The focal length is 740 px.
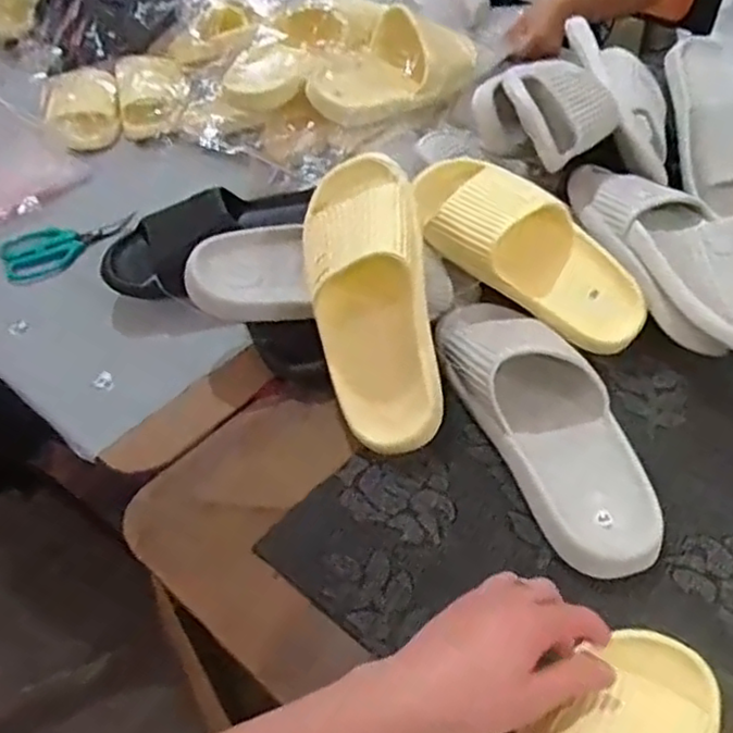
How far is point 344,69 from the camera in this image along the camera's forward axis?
0.819m

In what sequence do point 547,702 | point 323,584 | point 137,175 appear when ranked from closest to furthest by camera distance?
1. point 547,702
2. point 323,584
3. point 137,175

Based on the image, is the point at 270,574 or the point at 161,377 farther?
the point at 161,377

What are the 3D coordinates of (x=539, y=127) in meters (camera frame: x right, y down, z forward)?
(0.167, -0.229, 0.709)

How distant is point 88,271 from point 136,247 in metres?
0.142

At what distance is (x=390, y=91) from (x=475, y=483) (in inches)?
19.29

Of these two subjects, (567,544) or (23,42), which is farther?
(23,42)

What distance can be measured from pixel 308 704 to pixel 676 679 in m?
0.239

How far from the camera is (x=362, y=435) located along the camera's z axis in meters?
0.606

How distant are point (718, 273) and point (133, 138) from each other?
0.755 metres

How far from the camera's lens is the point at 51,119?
936 mm

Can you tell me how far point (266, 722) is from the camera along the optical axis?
405 mm

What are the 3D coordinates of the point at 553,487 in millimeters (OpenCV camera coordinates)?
(146, 95, 576)

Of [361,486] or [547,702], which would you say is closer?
[547,702]

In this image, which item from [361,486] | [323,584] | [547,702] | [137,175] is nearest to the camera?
[547,702]

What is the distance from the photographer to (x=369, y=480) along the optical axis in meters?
0.602

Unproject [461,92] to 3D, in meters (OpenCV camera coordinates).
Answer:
(0.115, -0.330, 0.889)

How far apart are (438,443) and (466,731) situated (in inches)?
10.17

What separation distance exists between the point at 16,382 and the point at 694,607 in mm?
813

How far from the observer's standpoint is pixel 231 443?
63.5 centimetres

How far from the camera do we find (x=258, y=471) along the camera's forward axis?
0.615m

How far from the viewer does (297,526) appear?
1.895ft

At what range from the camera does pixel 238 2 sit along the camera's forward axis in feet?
3.273
